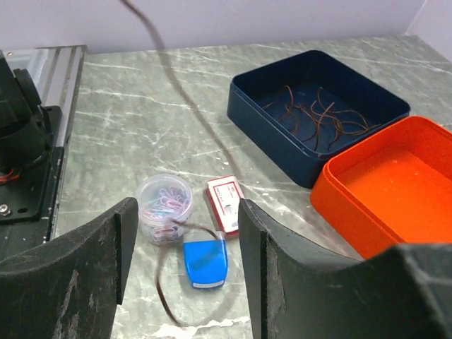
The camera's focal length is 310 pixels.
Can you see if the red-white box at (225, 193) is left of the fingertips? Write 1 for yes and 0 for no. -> 0
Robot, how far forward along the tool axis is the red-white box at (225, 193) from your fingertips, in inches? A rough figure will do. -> around 5 in
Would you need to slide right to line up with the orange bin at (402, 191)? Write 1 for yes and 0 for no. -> 1
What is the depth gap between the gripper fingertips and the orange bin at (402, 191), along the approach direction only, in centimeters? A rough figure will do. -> around 14 cm
